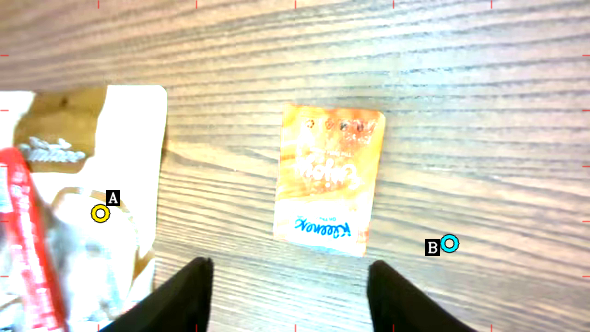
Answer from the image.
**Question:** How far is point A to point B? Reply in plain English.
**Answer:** 22 centimeters

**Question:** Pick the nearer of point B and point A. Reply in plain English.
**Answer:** Point B, by the look of it.

